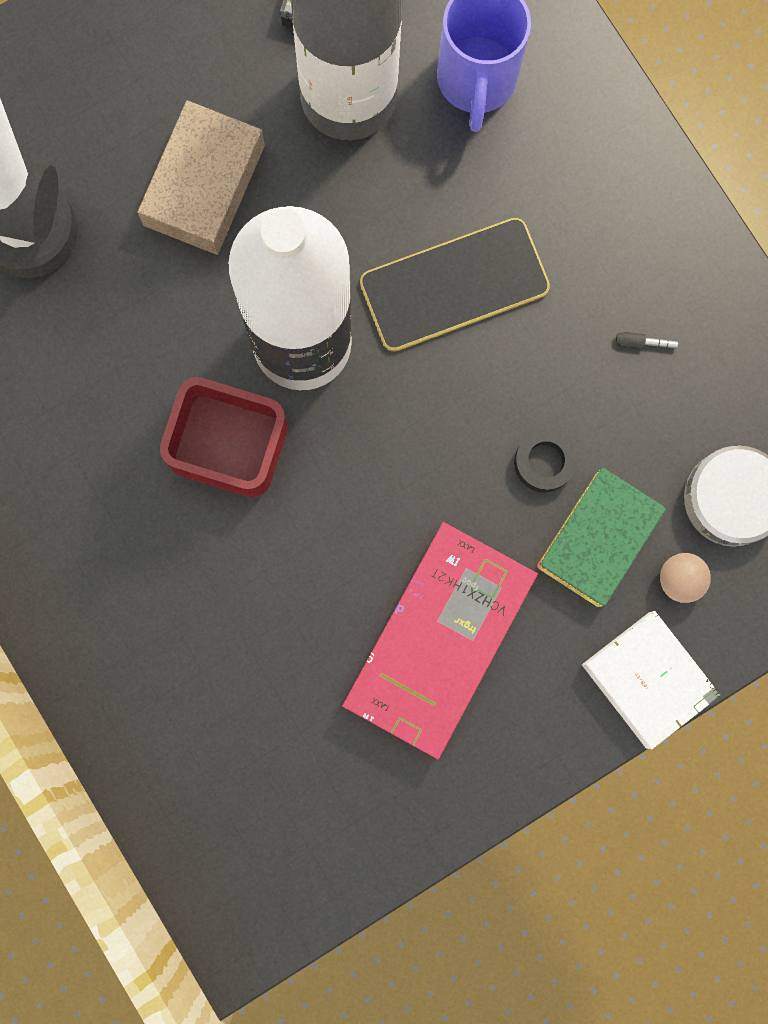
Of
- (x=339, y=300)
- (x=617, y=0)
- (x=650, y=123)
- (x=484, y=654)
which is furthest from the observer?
(x=617, y=0)

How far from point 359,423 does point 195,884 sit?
1.382 ft

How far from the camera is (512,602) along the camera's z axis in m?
1.21

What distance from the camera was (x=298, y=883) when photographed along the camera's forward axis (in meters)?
1.21

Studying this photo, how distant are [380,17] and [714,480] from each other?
18.64 inches

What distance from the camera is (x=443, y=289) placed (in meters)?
1.27

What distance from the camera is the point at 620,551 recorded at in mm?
1223

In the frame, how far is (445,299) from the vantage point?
4.159 feet

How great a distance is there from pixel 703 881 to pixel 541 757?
978mm

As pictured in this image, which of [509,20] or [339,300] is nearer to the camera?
[339,300]

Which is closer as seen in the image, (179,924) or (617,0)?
(179,924)

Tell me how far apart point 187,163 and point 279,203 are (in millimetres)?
90

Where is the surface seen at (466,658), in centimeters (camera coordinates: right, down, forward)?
(7.0, 12.4, 120.1)

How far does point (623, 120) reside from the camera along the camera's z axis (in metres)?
1.30

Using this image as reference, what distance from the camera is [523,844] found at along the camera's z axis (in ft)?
6.85

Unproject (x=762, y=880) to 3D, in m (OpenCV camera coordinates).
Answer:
(0.555, 0.540, 2.088)

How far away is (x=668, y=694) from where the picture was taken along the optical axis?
1.21m
